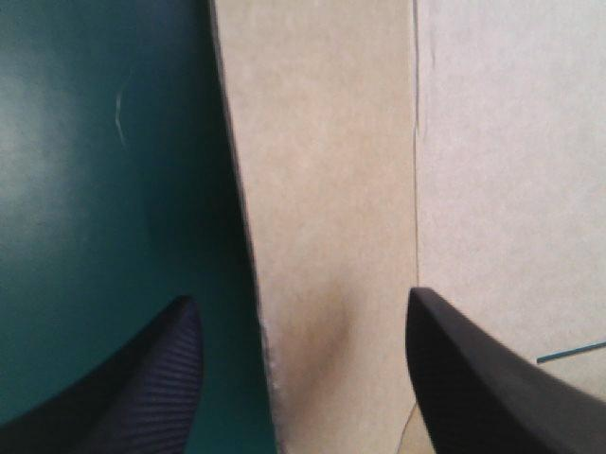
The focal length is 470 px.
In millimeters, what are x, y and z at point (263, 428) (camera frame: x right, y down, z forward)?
(-15, 97, 202)

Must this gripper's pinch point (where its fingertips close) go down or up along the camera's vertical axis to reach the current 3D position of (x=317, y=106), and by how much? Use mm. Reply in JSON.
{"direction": "up", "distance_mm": 56}

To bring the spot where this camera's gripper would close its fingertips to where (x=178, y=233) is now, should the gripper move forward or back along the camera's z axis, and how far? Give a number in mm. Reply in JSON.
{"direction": "forward", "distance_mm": 51}

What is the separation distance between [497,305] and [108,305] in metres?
0.16

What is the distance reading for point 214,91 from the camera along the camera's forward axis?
16.0 cm

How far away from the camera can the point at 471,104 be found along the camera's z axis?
0.18 meters

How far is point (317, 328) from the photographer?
0.12m

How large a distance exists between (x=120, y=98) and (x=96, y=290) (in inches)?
2.75

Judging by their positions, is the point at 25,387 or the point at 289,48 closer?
the point at 289,48

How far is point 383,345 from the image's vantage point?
0.537ft

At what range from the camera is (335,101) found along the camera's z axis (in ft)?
0.41

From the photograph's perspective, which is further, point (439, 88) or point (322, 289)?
point (439, 88)

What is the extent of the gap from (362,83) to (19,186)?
4.59 inches

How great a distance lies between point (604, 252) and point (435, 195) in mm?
89

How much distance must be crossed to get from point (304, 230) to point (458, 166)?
96 mm

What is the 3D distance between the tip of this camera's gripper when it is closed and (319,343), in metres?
0.008

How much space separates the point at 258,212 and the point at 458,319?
1.87 inches

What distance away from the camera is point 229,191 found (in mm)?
170

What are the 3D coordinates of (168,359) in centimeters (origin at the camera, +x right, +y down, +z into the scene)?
(-2.6, 3.1, 9.2)

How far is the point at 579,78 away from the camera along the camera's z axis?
0.607ft

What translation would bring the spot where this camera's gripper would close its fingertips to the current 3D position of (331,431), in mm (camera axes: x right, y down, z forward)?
(7, 33, 13)

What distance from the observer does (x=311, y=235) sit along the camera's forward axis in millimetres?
118

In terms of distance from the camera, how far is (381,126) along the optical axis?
152mm

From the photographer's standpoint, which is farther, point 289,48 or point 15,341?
point 15,341

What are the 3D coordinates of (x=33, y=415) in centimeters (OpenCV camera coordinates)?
(-3.9, 3.1, 7.0)
